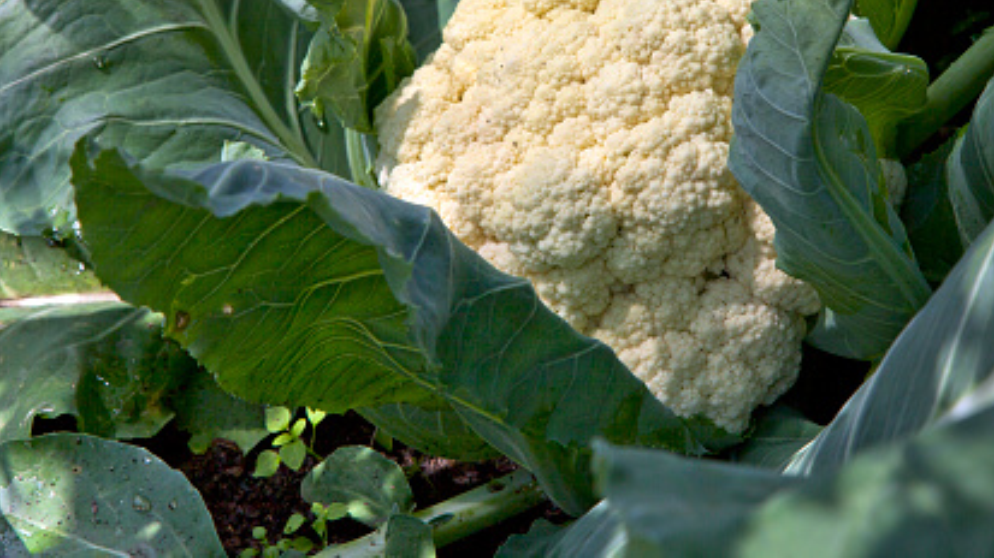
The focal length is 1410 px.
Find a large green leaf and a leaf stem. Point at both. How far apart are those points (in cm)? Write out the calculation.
Large green leaf: pixel (359, 311), depth ≈ 41.9 cm
Leaf stem: pixel (966, 78), depth ≈ 52.1 cm
Difference in the image plane ≈ 22.1 cm
Depth difference = 52.1 − 41.9 = 10.2 cm
Distance = √(difference in the image plane² + depth difference²) = √(22.1² + 10.2²) = 24.3 cm
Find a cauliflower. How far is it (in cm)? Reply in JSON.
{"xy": [612, 147], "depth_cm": 47.8}
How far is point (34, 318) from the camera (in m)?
0.54
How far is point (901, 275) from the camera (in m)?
0.42
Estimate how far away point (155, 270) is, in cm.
39.3
